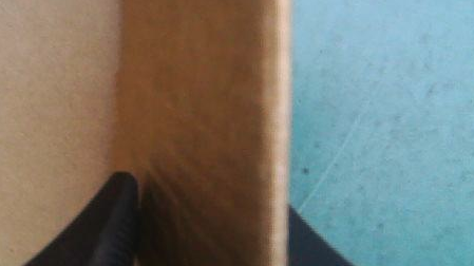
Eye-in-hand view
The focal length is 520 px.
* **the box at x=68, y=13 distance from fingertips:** 75 millimetres
